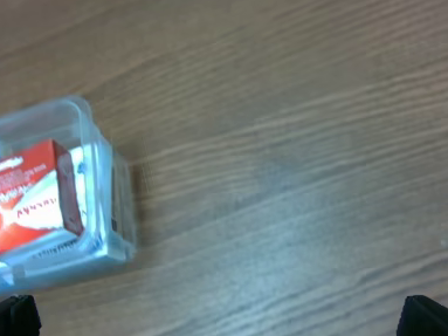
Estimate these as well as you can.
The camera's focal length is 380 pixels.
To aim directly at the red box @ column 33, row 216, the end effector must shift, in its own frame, down.
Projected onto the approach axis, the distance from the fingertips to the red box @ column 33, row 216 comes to 19.1 centimeters.
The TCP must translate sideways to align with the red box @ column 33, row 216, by 14.6 centimeters to the left.
